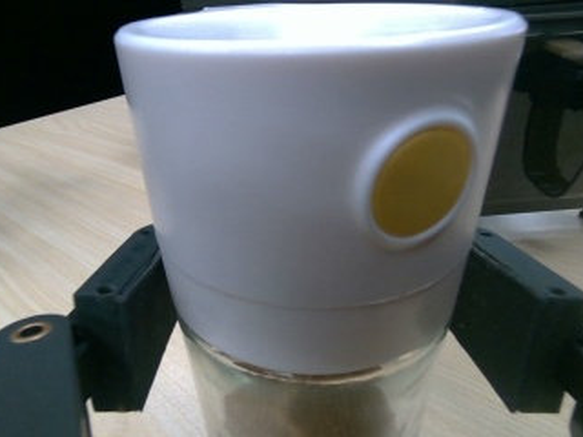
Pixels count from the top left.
From the camera's viewpoint, the closer of the surface at (582, 137) and the round yellow button near (419, 181) is the round yellow button near (419, 181).
From the camera's viewpoint, the closer of the surface at (33, 286) and the jar near (317, 226) is the jar near (317, 226).
From the camera's viewpoint, the closer of the surface at (204, 90) and the surface at (144, 355) is the surface at (204, 90).
From the camera's viewpoint, the closer of the tall white lid near (299, 155) and the surface at (40, 259) is the tall white lid near (299, 155).
From the camera's viewpoint, the closer of the surface at (53, 122) and the surface at (456, 132) is the surface at (456, 132).
The estimated distance from the tall white lid near (299, 155) to the jar near (317, 226) is 0.3 inches.
Measured in 3D, the distance from the surface at (582, 137) to the round yellow button near (419, 181) is 6.8 inches.
